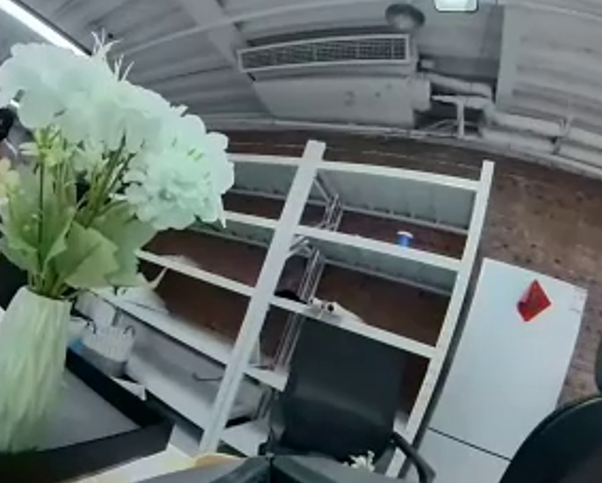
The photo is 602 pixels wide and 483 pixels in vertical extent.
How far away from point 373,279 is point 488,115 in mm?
1291

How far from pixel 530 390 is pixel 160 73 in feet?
13.14

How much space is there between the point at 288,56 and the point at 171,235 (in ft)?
6.24

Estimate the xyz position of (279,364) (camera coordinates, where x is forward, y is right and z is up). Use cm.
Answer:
(209.3, -13.8, -84.7)

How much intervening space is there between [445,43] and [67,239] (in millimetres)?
2447

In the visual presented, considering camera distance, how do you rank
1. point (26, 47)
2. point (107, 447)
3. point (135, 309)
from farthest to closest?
point (135, 309) → point (107, 447) → point (26, 47)

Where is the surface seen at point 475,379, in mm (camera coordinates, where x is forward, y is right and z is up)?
(1280, 800, -590)

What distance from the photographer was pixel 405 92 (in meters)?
2.08

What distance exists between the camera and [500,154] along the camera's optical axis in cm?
218.8

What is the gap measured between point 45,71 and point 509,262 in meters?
2.35

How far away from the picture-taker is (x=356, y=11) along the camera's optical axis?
6.388ft

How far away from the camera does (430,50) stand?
2.03m

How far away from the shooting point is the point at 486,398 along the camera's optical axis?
4.049ft

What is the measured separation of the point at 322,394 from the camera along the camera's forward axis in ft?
3.79

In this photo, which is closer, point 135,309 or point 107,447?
point 107,447

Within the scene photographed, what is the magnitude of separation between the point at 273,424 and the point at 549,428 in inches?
31.25

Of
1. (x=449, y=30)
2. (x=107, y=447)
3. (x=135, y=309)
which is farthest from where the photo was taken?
(x=135, y=309)

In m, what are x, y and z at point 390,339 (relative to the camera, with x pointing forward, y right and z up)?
(1.432, 0.423, -0.444)

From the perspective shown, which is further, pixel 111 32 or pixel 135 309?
pixel 111 32

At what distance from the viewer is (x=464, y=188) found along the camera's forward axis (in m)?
1.56

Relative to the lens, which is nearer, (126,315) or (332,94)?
(332,94)

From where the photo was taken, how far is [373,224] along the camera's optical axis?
2315 mm

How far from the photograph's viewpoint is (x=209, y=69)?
2.94 m
